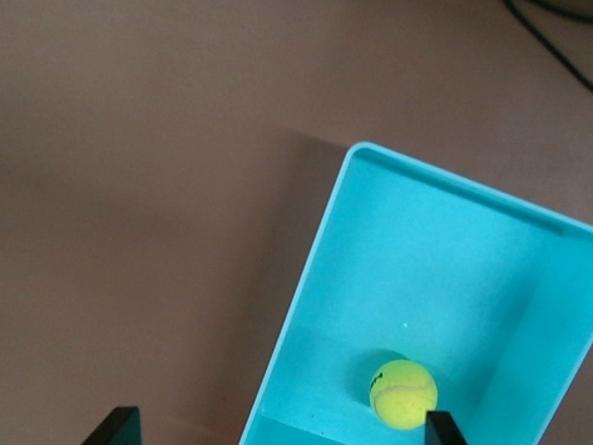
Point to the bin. (441, 268)
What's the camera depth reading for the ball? Looks like 442 mm.
